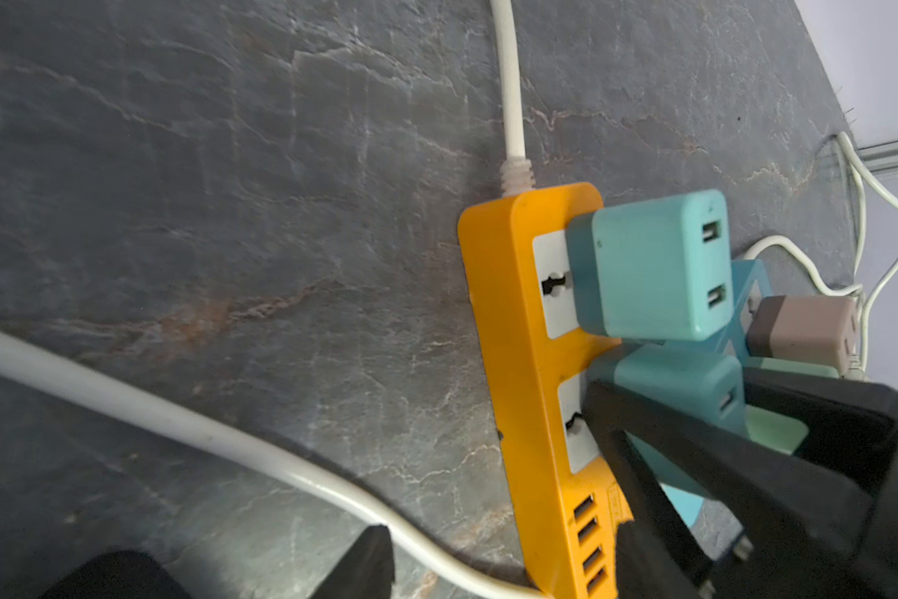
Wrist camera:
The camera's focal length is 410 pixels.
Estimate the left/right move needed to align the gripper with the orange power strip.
0.029m right.
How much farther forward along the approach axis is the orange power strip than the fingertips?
0.044m.
